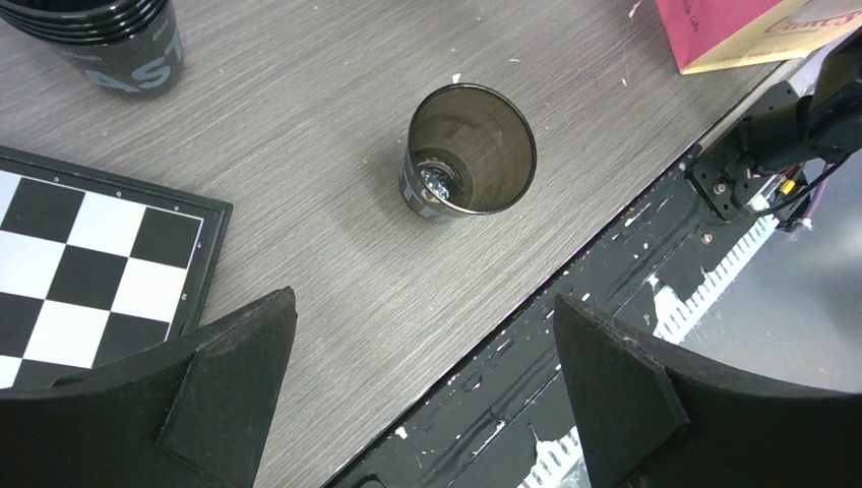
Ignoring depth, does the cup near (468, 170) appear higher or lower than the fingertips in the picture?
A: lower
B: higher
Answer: B
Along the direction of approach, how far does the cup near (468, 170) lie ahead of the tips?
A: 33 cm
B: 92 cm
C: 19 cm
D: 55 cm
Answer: C
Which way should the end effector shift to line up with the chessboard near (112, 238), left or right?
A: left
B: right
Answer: A
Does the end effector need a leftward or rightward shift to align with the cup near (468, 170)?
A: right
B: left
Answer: A
